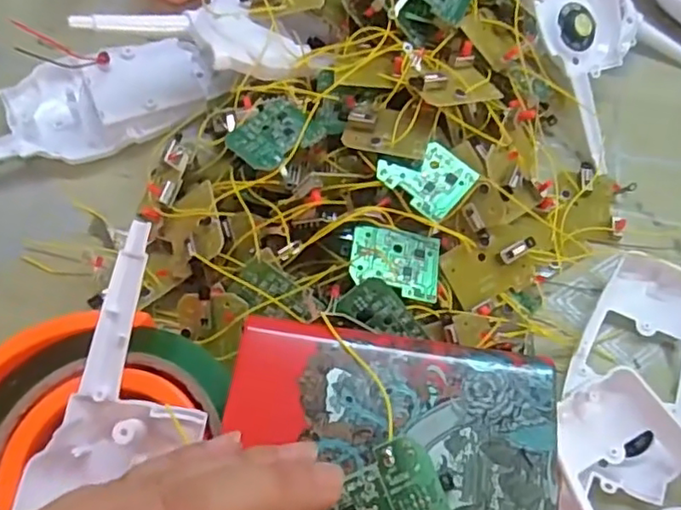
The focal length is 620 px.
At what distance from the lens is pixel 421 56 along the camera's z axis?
310 millimetres

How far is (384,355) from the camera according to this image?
0.692 ft

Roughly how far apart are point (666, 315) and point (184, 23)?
288mm

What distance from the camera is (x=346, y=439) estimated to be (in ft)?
0.652

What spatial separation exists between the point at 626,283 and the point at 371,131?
0.494ft

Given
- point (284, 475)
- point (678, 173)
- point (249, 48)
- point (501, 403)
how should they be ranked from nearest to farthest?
point (284, 475) < point (501, 403) < point (249, 48) < point (678, 173)

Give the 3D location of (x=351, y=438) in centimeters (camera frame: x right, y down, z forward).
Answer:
(0.3, 5.8, 19.9)

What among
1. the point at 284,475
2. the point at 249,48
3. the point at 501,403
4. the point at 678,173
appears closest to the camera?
the point at 284,475

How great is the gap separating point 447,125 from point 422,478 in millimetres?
186

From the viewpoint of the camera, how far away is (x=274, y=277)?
0.949ft

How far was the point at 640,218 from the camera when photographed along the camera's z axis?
34.4cm

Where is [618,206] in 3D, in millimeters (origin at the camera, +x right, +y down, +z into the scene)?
(158, -28, 347)

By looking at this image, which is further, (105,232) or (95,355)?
(105,232)

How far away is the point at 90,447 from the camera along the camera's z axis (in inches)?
8.44

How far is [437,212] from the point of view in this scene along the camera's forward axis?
29.2 centimetres

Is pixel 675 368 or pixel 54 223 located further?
pixel 54 223

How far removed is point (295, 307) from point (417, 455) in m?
0.116

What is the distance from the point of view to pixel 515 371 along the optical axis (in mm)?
209

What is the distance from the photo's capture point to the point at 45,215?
334 mm

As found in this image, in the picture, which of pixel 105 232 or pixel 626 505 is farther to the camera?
pixel 105 232

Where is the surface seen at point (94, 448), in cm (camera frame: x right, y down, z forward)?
(-8.3, 6.5, 21.6)

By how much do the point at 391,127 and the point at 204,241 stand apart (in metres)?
0.106

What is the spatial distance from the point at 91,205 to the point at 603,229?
27.7 centimetres
